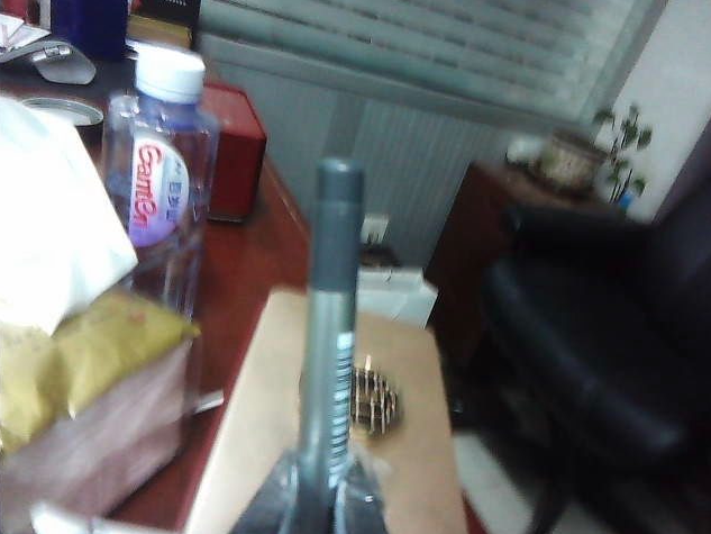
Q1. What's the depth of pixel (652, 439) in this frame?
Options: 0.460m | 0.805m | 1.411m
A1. 0.805m

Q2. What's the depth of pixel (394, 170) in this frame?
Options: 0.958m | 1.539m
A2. 1.539m

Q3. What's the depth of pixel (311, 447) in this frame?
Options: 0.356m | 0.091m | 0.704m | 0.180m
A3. 0.091m

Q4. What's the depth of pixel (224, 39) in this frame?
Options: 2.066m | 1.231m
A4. 1.231m

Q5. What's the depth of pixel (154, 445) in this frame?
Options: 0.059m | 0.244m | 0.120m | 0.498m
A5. 0.244m

